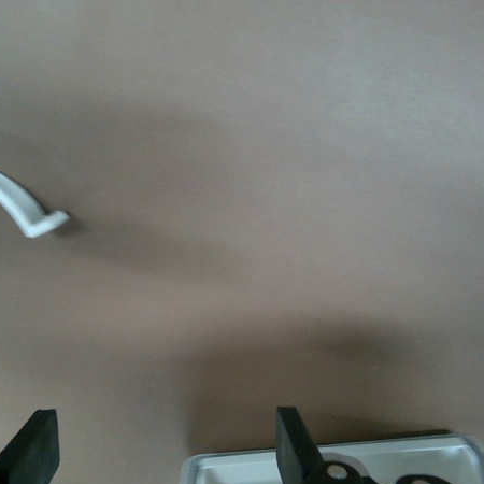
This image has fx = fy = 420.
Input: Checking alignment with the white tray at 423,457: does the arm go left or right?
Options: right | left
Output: right
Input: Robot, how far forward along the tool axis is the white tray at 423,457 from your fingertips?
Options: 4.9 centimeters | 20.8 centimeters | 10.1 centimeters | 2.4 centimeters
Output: 20.8 centimeters
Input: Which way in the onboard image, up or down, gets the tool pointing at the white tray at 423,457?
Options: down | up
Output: down
